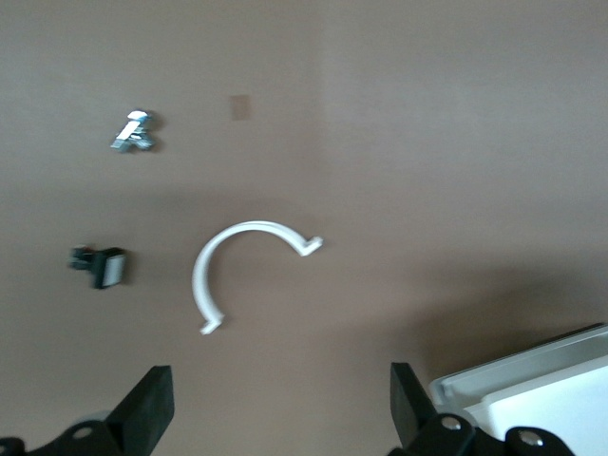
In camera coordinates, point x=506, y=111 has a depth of 459 mm.
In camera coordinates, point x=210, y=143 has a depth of 464 mm.
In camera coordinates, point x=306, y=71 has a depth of 447 mm.
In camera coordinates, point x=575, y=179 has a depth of 477 mm.
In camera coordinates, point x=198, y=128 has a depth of 460 mm.
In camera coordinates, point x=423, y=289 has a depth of 507 mm.
